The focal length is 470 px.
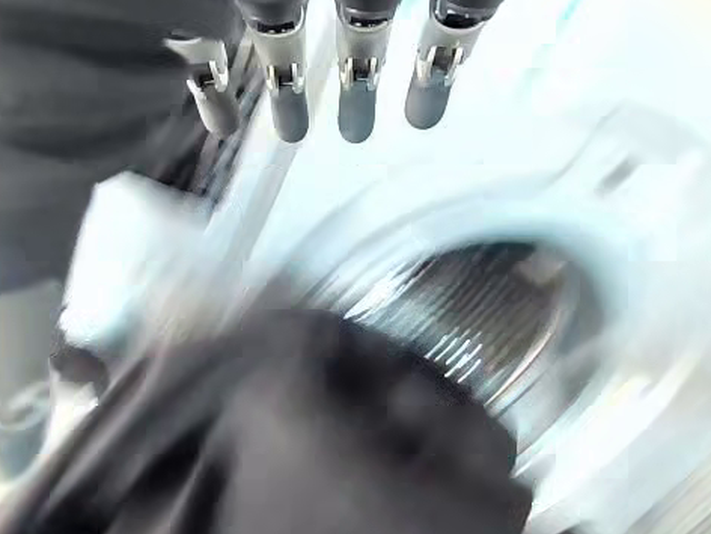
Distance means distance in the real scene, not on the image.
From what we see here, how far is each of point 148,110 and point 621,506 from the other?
2.057ft

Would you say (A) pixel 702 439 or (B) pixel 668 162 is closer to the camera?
(B) pixel 668 162

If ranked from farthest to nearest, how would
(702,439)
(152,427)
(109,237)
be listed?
(702,439) > (109,237) > (152,427)

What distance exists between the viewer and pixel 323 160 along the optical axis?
28.4 centimetres

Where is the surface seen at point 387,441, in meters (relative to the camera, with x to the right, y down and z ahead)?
(0.011, 0.060, 0.166)

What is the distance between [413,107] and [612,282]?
330 mm

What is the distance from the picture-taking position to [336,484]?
14.7cm

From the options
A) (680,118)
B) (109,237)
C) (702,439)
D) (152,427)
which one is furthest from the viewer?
(702,439)

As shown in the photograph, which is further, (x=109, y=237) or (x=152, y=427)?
(x=109, y=237)

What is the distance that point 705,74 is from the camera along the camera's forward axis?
13.40 inches

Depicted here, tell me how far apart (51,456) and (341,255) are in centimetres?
19.3

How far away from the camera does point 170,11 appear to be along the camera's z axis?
0.062 meters

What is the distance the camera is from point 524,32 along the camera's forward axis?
29.4cm

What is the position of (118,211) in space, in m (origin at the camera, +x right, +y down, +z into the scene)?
(-0.134, -0.031, 0.256)

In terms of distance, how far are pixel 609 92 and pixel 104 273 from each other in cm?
34.0

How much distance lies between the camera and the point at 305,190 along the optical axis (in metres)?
0.289

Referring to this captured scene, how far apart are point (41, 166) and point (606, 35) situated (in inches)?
13.25

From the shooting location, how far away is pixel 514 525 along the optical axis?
0.148 m

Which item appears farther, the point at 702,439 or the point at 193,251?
the point at 702,439

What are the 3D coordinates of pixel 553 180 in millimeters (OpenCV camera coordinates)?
(137, -61, 344)

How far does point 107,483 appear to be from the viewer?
135 millimetres

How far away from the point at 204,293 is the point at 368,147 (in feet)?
0.451

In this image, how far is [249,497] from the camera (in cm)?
14.8
